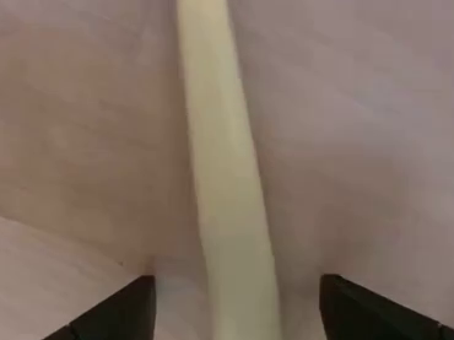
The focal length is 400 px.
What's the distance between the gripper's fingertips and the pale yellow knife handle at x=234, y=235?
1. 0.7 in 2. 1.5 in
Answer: 1
